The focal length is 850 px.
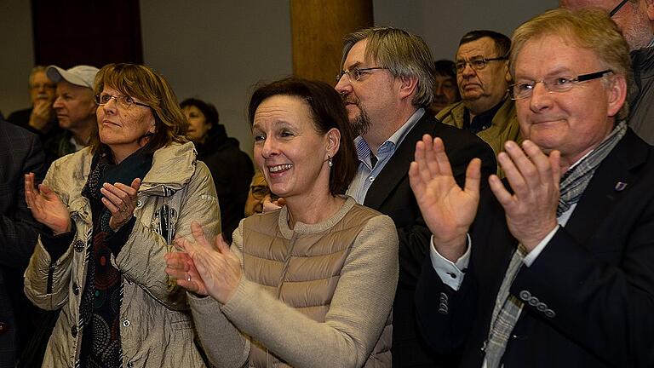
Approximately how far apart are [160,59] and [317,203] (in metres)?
5.99

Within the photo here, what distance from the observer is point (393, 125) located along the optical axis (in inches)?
111

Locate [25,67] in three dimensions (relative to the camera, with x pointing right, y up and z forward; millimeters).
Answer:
(-3014, 1164, 8492)

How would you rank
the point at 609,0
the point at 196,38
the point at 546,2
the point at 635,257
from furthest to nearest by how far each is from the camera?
the point at 196,38, the point at 546,2, the point at 609,0, the point at 635,257

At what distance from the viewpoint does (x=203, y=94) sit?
7746 millimetres

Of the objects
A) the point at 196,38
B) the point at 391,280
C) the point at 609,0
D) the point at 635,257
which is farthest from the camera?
the point at 196,38

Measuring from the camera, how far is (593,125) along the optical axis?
1.89m

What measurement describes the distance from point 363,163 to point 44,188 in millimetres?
1087

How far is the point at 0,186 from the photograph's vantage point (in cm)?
306

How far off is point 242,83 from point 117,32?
5.03ft

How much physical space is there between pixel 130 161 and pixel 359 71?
916 millimetres

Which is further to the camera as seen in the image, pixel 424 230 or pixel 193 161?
pixel 193 161

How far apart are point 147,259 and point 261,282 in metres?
0.65

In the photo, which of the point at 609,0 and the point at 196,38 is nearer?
the point at 609,0

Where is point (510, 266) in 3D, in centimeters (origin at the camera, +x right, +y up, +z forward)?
(42, -19, 192)

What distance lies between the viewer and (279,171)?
2.32m

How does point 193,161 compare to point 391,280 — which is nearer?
point 391,280

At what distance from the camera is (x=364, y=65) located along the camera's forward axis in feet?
9.50

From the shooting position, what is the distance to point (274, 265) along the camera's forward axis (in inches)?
89.7

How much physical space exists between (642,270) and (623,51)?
0.53 m

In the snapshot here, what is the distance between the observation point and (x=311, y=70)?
4316 mm

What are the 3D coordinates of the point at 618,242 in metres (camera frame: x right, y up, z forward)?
(0.61, -0.12, 1.78)

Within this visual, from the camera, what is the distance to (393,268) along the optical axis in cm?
218
